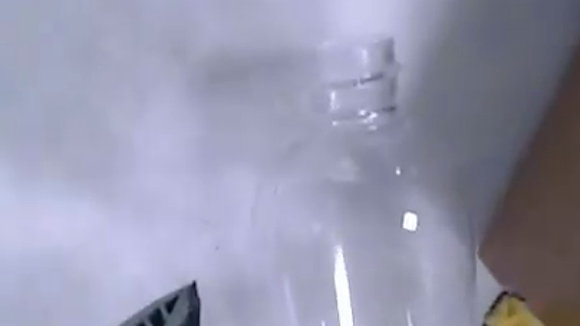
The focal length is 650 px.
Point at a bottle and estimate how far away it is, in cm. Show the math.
Location: (363, 223)
Edge pixels: (283, 308), (472, 281)
Size in pixels = sqrt((472 - 283)^2 + (308 - 281)^2) = 191 px
True size: about 4.6 cm
Depth = focal length * true size / size in pixels = 650 * 4.6 / 191 = 15.7 cm
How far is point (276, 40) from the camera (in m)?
0.136
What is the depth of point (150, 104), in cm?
13.9
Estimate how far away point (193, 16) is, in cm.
13.4
